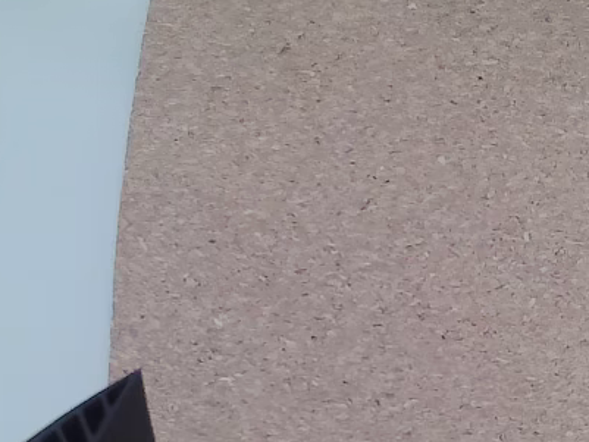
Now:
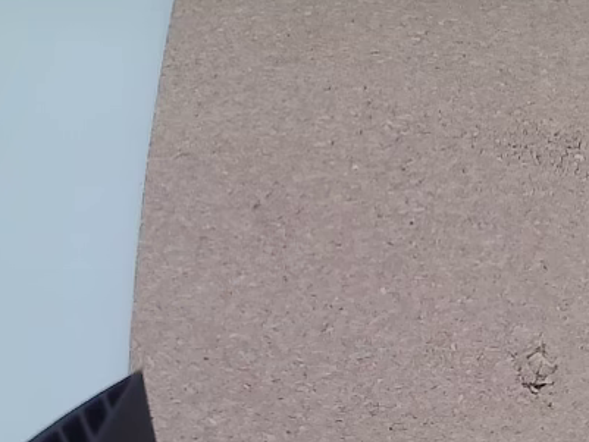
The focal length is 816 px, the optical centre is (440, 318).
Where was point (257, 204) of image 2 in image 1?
[286, 48]
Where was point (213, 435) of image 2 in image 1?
[218, 339]
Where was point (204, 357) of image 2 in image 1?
[209, 240]
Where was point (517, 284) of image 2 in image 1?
out of view
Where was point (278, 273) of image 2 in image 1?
[307, 135]
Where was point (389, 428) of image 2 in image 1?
[442, 336]
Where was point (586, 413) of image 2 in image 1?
out of view
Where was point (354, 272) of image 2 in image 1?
[406, 136]
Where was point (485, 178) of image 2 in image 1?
[573, 31]
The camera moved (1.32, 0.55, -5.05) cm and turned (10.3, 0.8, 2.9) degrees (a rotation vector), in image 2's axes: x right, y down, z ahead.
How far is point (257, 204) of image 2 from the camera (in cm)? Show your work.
Match in image 1: (286, 48)
Lens distortion: too large to triangulate
Estimated depth ~ 23.6 cm
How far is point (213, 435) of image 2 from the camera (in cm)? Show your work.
Match in image 1: (218, 339)
Lens distortion: too large to triangulate
Estimated depth ~ 22.4 cm
